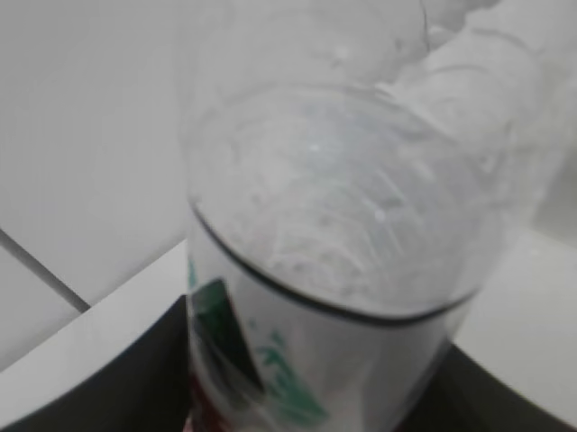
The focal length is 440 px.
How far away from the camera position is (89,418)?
0.066 m

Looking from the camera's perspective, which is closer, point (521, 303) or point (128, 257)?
point (521, 303)

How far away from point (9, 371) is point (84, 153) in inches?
6.97

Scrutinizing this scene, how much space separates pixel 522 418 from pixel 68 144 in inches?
12.25

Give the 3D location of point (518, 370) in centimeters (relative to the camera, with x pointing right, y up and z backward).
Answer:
(12.4, -9.1, -24.3)

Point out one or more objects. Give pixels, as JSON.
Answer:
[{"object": "bottle", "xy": [334, 269]}]

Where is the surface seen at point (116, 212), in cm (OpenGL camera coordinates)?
(-13.8, -0.7, -35.1)

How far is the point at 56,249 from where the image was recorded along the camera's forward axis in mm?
335

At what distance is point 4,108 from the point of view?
0.271 m

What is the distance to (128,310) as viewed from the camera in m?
0.346

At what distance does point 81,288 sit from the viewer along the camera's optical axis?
0.360 metres

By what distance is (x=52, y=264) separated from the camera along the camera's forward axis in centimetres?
33.9

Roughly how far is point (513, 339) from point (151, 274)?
0.269 metres

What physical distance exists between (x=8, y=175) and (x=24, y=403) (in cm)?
16.0

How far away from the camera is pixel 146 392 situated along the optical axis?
2.92 inches

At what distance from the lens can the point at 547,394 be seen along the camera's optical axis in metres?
0.230
